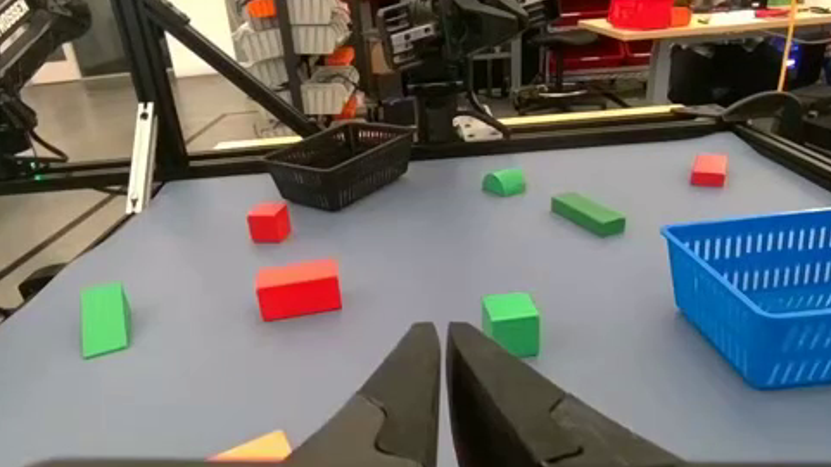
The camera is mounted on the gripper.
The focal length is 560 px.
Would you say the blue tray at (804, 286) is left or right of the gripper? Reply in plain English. To center on the blue tray at (804, 286), the arm must translate right.
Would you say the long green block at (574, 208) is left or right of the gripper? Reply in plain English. To center on the long green block at (574, 208), the arm must translate right.
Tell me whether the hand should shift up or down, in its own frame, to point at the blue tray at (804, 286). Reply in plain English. For pointing at the blue tray at (804, 286), the required vertical shift in gripper coordinates is down.
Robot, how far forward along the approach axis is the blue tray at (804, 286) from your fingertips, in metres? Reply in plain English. The approach-axis offset between the TCP and the blue tray at (804, 286) is 0.241 metres.
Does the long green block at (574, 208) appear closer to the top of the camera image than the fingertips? Yes.
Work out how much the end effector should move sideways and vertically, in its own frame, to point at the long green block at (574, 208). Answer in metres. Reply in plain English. Aligning the claw with the long green block at (574, 208) in the end effector's frame takes 0.158 metres to the right and 0.088 metres down.
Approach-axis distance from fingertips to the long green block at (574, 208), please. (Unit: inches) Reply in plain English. Along the tool axis, the long green block at (574, 208) sits beyond the tool tip by 15.3 inches.
